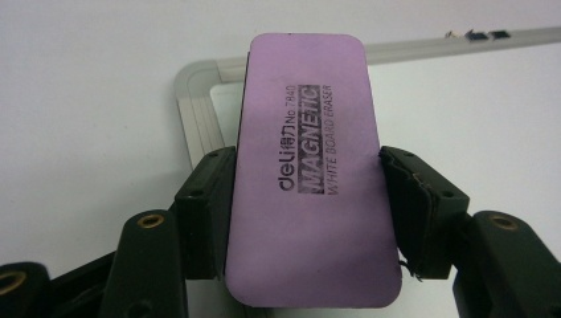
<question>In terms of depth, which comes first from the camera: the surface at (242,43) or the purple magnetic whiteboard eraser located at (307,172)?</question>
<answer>The purple magnetic whiteboard eraser located at (307,172).</answer>
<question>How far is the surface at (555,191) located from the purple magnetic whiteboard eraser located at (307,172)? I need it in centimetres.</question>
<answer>16.7 cm.</answer>
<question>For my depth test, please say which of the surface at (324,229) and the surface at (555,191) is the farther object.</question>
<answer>The surface at (555,191).</answer>
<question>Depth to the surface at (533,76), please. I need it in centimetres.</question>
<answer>21.4 cm.</answer>
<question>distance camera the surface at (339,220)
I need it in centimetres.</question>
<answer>8.4 cm.</answer>
